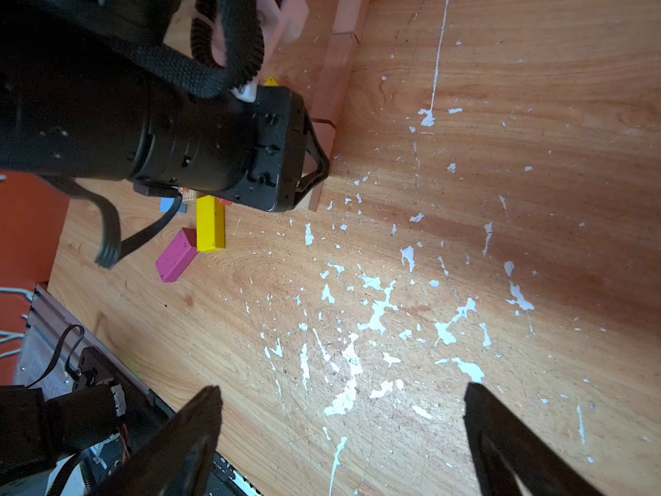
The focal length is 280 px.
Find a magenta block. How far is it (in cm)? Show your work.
Pixel: (180, 252)
Opposite edges: (161, 278), (195, 232)
Apparent size = sqrt((195 - 161)^2 + (278 - 232)^2) = 57 px
Physical size ≈ 6.7 cm
Depth = focal length * physical size / apparent size = 280 * 6.7 / 57 = 32.9 cm
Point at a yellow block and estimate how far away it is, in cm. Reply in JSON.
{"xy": [210, 211], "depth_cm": 30.8}
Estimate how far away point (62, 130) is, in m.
0.106
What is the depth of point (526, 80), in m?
0.202
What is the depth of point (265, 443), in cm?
26.4
